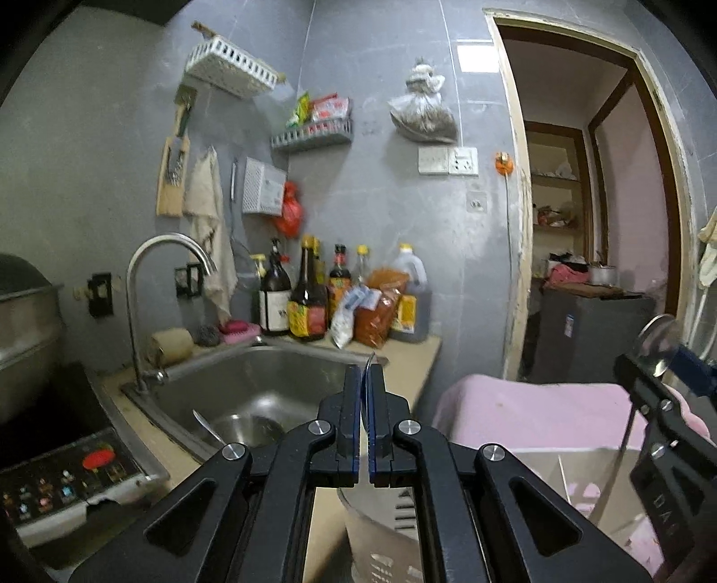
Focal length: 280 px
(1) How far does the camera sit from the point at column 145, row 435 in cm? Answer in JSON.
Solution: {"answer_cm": 24.6}
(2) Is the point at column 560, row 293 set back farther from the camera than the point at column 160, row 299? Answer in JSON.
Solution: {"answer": true}
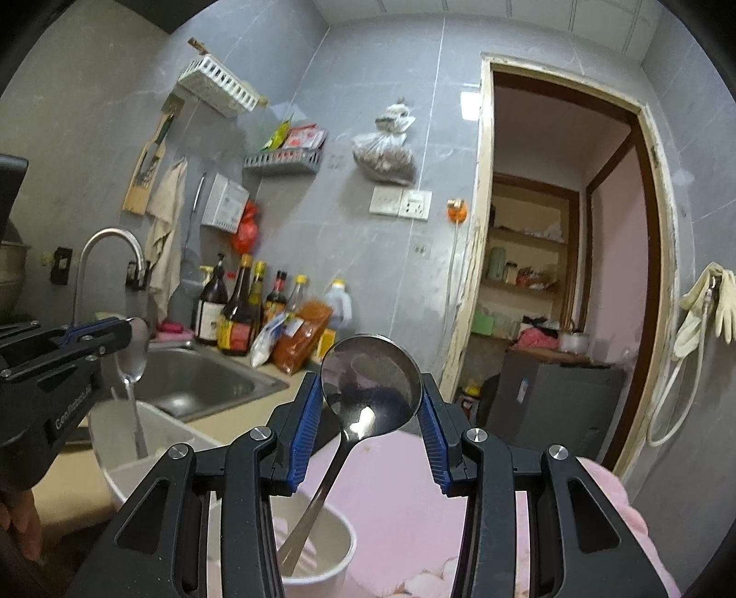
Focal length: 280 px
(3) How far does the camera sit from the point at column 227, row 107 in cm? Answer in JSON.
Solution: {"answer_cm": 61.2}
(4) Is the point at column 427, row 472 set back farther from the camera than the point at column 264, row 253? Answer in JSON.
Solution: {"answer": false}
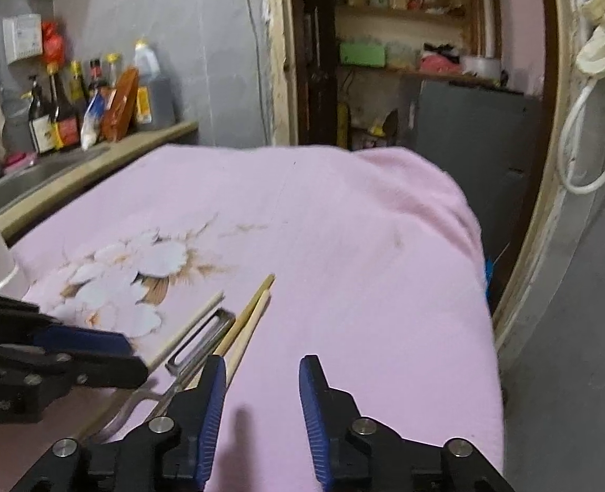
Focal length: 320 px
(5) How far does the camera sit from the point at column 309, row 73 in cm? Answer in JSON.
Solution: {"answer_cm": 125.6}
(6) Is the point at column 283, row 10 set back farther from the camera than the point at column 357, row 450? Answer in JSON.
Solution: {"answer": true}
